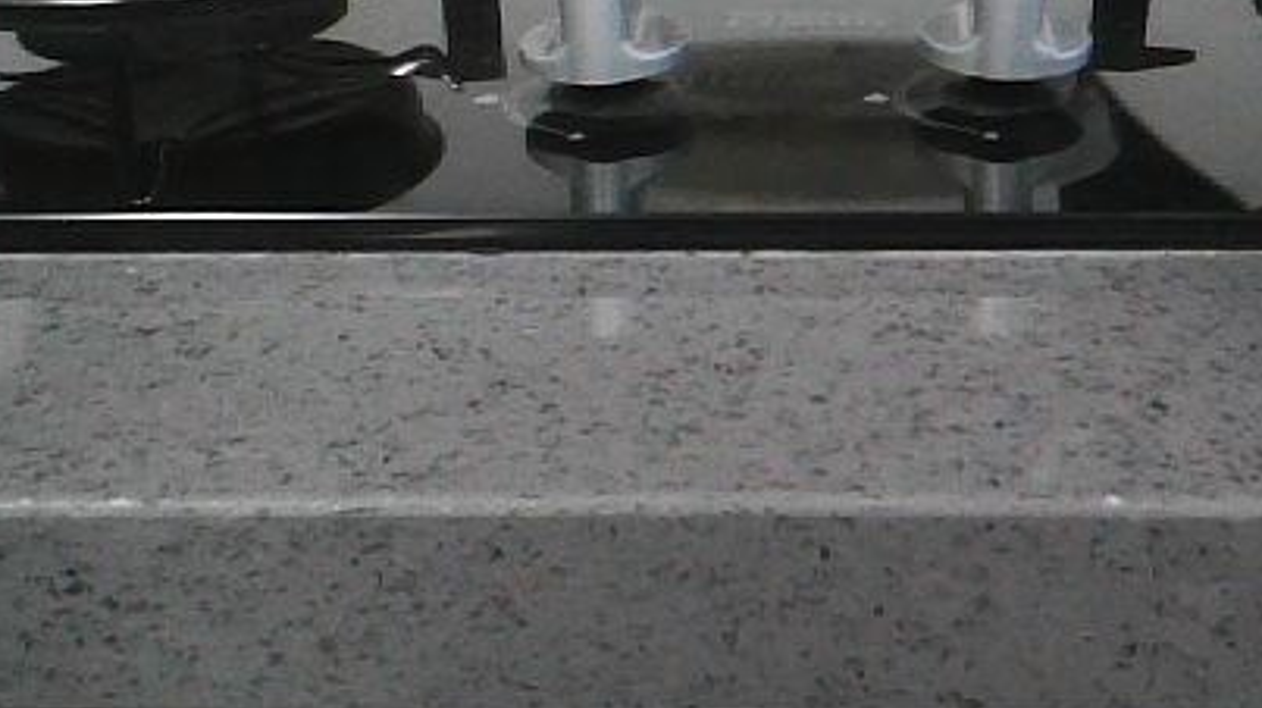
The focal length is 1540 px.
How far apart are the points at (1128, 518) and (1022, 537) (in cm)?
1.6
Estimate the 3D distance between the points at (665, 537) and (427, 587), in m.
0.04
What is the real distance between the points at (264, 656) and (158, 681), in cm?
1.8
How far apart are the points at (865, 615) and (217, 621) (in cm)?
10.1
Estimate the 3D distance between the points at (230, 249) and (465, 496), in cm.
10.8
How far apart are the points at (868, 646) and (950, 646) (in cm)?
1.3
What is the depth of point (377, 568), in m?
0.24
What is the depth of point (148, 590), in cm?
23.9
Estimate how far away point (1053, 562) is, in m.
0.23
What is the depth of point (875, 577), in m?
0.24
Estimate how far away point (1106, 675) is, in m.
0.24
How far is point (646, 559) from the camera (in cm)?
23.6
